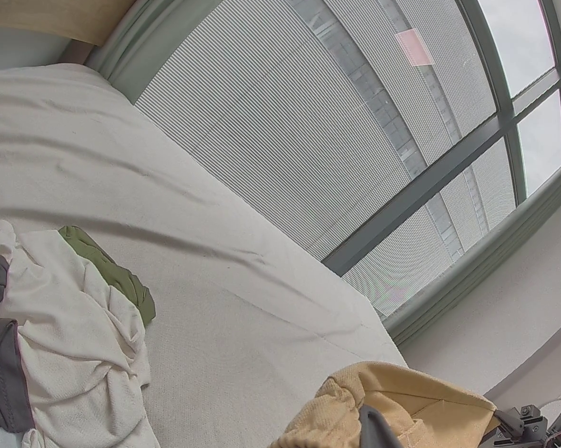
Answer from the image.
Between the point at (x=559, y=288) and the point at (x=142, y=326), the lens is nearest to the point at (x=142, y=326).
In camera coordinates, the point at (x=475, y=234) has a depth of 61.1 inches.
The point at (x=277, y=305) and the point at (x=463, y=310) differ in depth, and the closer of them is the point at (x=277, y=305).
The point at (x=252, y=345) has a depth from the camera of 16.6 inches.
